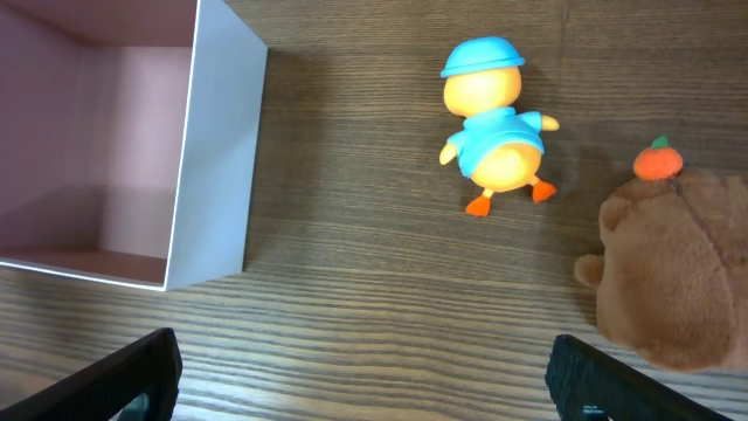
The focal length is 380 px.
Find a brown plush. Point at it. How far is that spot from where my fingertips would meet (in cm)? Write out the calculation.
Where the fingertips would meet: at (369, 348), depth ~ 9.5 cm
Brown plush: at (669, 275), depth ~ 19.5 cm
Forward = object depth - fingertip depth = 19.5 - 9.5 = 10.0 cm
Right of the fingertips ~ 15.6 cm
Down from the fingertips ~ 0.0 cm
Distance = sqrt(forward**2 + right**2 + down**2) = sqrt(10.0**2 + 15.6**2 + 0.0**2) = 18.5 cm
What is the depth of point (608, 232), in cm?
23.1
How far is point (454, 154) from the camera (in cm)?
25.9
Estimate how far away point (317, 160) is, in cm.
30.5
